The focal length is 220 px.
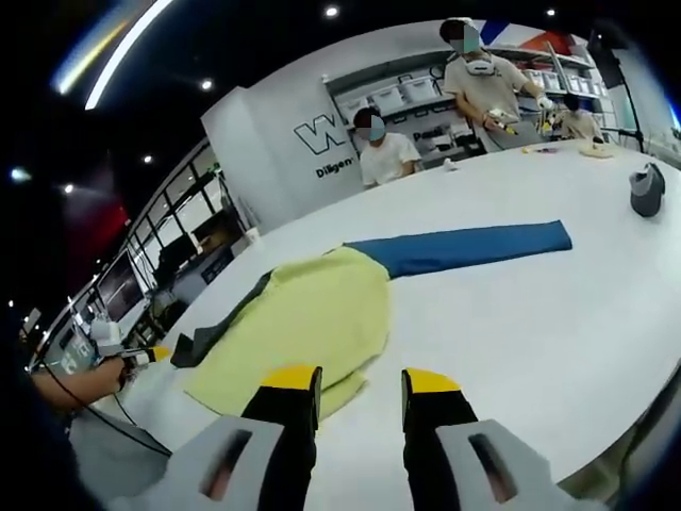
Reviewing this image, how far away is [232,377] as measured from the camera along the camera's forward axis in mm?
285

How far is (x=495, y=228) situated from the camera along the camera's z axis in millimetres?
348

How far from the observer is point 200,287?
209.2 centimetres

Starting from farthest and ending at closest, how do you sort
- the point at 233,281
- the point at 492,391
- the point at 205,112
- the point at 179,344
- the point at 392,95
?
the point at 205,112
the point at 392,95
the point at 233,281
the point at 179,344
the point at 492,391

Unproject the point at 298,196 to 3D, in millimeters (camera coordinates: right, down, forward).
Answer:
(-742, -962, 2845)

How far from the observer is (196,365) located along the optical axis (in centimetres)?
35.2

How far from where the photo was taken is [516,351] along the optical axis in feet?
0.524

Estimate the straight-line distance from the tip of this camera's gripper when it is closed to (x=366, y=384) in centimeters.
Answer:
10.0

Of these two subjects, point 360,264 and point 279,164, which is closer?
point 360,264

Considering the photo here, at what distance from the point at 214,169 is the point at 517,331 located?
431.8cm

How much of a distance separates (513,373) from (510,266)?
16.3 cm

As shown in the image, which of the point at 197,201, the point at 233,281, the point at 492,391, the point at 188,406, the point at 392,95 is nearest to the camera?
the point at 492,391

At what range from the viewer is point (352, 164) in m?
2.612

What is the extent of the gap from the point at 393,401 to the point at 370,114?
1.689 metres

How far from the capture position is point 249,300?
1.643 ft

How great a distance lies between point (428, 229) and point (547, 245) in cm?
25.5

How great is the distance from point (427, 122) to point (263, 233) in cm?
255.6

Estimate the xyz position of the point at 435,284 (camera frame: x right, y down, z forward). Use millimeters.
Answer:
(113, 23, 298)

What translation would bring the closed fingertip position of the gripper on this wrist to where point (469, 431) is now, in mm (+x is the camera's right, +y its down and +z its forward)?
(27, -2, -75)

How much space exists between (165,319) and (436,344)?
3016mm

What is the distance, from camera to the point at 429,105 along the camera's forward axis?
2.120 meters

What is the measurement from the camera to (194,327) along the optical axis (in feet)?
1.755

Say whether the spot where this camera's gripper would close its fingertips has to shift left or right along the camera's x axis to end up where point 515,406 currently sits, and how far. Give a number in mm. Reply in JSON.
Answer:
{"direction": "right", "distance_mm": 117}

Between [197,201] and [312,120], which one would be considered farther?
[197,201]

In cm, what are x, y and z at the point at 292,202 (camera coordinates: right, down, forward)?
(-78.7, -83.5, 271.2)

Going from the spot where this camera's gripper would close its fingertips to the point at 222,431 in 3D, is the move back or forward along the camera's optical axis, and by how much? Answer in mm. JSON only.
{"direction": "back", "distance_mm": 78}

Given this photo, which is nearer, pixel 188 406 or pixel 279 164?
pixel 188 406
